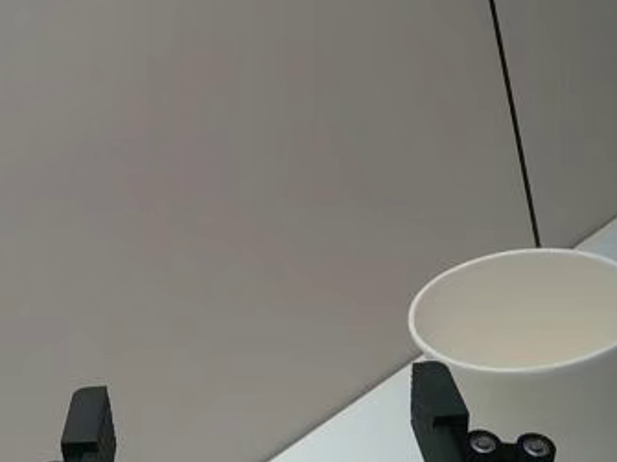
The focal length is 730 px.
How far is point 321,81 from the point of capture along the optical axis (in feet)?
1.29

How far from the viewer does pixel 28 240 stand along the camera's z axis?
0.32 metres

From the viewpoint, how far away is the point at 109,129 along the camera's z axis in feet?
1.08

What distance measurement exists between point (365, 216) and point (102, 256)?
0.524 ft

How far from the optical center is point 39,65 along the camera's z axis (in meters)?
0.30

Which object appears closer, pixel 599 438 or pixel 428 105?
pixel 599 438

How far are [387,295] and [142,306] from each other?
16.0 centimetres

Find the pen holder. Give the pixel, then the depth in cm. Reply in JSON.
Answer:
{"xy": [601, 453], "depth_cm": 27.9}

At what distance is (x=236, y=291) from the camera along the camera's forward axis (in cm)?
38.7

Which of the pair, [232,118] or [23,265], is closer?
[23,265]

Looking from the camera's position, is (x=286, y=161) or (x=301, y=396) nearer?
(x=286, y=161)

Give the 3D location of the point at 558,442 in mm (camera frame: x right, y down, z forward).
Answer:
(88, 75, 276)

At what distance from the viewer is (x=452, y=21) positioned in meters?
0.44

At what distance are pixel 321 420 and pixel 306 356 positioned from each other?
43 millimetres

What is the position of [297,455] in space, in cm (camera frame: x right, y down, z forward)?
(-0.7, 12.2, 41.2)

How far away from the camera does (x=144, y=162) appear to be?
341 mm

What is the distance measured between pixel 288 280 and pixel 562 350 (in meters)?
0.15

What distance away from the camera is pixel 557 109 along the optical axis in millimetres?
510
